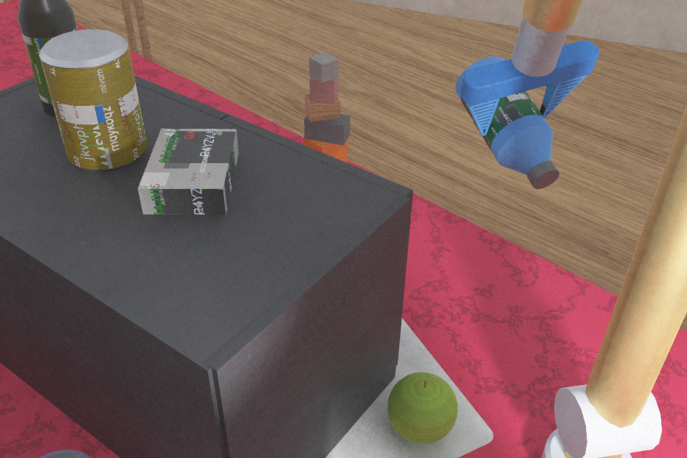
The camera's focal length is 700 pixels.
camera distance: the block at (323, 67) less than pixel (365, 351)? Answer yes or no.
no
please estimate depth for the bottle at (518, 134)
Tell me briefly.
The depth of the bottle at (518, 134) is 72.5 centimeters.
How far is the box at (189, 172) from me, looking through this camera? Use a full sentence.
Relative to the camera, the box at (189, 172) sits at a depth of 60.1 centimeters.
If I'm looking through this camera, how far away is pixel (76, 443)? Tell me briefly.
The depth of pixel (76, 443) is 70.4 centimeters.
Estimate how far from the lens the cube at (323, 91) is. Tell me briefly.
The camera depth at the cube at (323, 91) is 101.7 centimeters.
